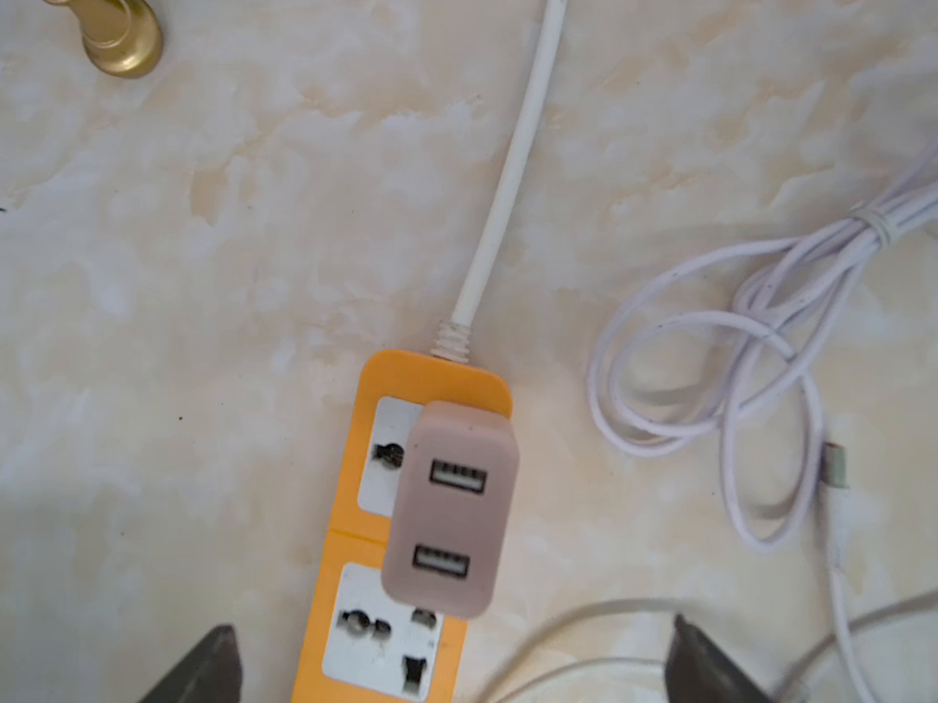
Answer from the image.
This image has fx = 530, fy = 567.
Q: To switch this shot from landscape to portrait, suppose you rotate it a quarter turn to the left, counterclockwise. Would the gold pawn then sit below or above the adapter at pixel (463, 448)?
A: Below
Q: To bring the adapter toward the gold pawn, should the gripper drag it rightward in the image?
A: No
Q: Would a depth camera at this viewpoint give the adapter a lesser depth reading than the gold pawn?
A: Yes
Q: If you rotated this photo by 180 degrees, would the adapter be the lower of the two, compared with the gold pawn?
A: No
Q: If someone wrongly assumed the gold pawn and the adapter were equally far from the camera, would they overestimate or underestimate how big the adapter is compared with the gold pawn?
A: Overestimate
